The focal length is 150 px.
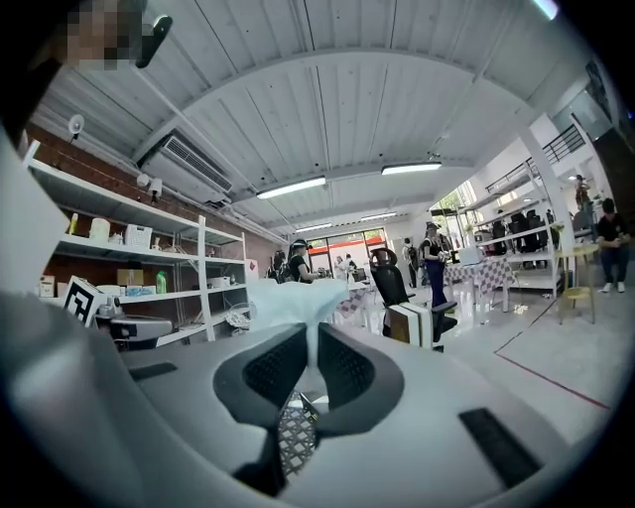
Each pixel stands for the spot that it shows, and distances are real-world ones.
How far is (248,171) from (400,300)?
279.2cm

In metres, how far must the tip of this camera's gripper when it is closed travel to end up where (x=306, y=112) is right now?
2.16

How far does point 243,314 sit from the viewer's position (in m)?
2.33

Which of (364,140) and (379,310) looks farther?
(379,310)

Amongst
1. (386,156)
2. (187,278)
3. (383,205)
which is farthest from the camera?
(383,205)

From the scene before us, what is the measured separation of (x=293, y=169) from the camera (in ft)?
8.06

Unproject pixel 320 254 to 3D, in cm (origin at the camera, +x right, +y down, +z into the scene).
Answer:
(17.9, 13.5, 505.1)

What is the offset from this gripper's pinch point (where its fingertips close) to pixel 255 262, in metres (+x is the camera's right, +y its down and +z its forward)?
(-1.263, 0.199, 2.920)

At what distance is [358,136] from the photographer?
186.6cm

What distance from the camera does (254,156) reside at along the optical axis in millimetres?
1982

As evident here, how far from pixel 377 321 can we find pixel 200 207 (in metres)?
3.90

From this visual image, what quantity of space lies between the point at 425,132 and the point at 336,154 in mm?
1512

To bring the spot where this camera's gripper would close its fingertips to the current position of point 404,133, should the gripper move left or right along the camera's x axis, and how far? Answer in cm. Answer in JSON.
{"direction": "right", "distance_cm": 137.7}

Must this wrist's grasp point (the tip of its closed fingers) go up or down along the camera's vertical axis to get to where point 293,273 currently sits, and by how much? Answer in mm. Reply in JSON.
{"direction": "down", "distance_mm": 251}

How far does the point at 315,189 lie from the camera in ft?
10.55

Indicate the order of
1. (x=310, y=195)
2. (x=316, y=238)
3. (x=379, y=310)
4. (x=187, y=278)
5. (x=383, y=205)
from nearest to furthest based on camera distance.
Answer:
(x=187, y=278)
(x=379, y=310)
(x=310, y=195)
(x=383, y=205)
(x=316, y=238)

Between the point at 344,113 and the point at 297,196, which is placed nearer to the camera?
the point at 344,113

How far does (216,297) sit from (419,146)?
179.59 inches

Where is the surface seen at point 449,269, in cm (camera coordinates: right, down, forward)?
(217.6, 30.7, 193.9)

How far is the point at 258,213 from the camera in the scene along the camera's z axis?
3990mm

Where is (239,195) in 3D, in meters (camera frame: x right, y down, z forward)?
(-1.577, -1.133, 2.812)

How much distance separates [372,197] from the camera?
3.95 metres

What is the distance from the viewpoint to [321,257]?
198.18 inches

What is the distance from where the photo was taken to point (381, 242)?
4831mm

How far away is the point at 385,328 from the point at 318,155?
2543 millimetres

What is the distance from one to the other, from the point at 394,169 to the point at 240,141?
7.821 ft

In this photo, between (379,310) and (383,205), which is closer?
(379,310)
